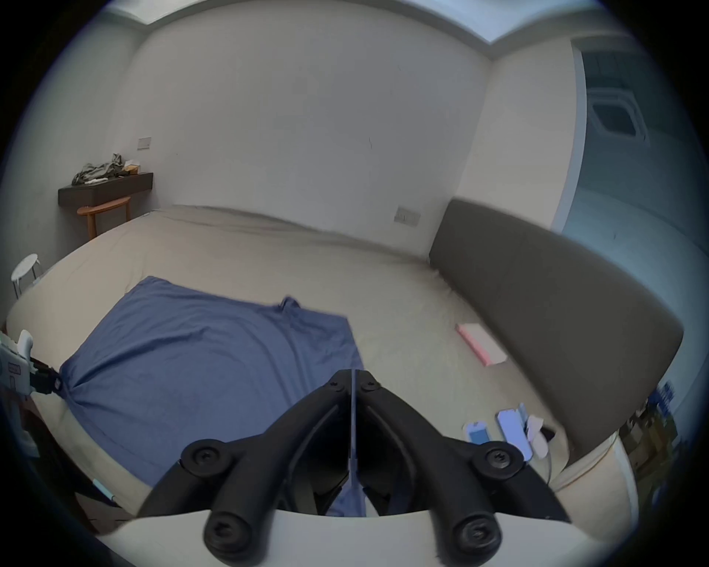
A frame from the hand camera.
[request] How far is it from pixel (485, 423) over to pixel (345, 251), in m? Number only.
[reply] 0.977
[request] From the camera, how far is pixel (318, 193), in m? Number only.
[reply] 1.250
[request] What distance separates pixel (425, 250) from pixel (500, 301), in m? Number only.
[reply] 0.809
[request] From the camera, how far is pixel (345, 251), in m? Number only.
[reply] 1.116
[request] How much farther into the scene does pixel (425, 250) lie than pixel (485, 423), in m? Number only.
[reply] 1.121
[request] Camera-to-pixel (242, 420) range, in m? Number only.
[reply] 0.278
